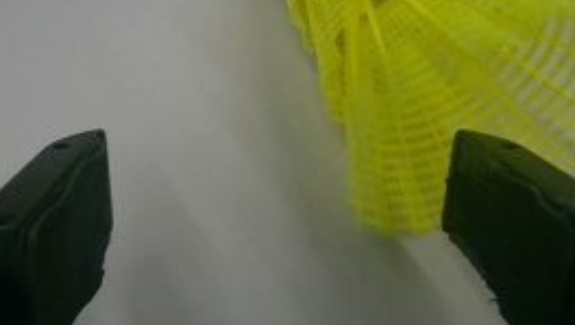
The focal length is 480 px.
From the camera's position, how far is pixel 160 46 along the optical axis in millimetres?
141

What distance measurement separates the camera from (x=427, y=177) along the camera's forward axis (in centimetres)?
10.7

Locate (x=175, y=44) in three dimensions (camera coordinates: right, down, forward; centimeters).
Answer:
(-3.5, -3.7, 14.2)

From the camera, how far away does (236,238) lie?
0.114 meters

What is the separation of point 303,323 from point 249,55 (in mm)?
78

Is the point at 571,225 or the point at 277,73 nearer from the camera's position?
the point at 571,225

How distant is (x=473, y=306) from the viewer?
4.44 inches

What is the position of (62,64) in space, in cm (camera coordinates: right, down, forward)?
(-6.8, -2.9, 13.4)

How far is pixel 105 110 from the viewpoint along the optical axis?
12.8 centimetres

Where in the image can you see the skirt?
(451, 29)

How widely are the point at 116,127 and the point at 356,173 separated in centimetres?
6.5

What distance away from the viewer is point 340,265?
0.114 meters

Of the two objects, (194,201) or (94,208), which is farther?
(194,201)

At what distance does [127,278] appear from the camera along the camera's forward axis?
0.107 m

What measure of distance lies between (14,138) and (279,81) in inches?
2.98

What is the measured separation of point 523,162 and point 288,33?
88mm

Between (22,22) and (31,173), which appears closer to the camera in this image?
(31,173)

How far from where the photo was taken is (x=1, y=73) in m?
0.131
